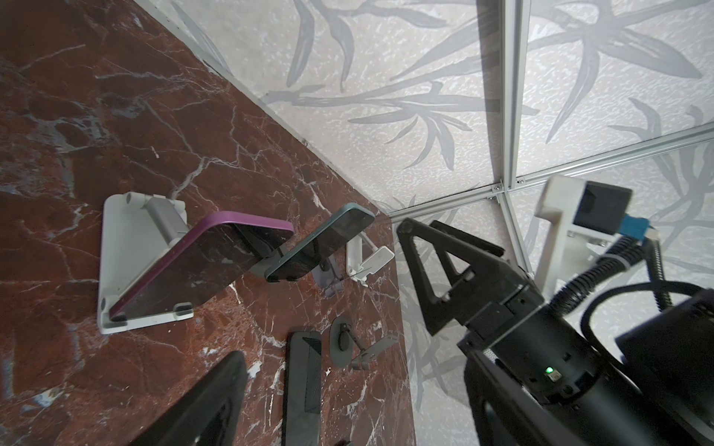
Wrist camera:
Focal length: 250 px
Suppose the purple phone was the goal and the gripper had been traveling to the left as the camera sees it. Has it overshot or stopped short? stopped short
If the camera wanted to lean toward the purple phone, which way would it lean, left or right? left
